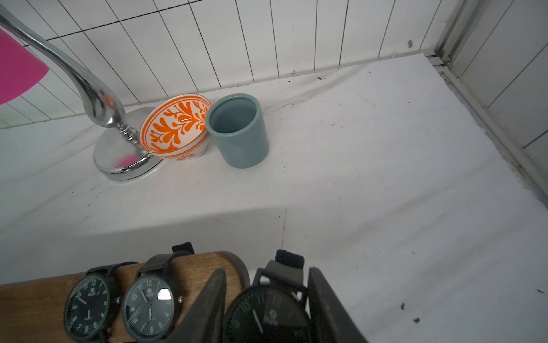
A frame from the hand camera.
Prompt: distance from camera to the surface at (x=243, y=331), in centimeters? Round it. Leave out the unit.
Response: 8

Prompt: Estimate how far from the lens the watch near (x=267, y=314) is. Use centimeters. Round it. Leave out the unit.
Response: 9

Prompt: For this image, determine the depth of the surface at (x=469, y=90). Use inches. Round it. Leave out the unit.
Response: 13

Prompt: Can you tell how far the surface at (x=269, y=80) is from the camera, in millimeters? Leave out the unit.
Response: 426

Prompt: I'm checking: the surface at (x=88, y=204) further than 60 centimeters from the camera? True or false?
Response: False.

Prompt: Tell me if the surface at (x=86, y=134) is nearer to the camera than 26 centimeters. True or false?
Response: False.

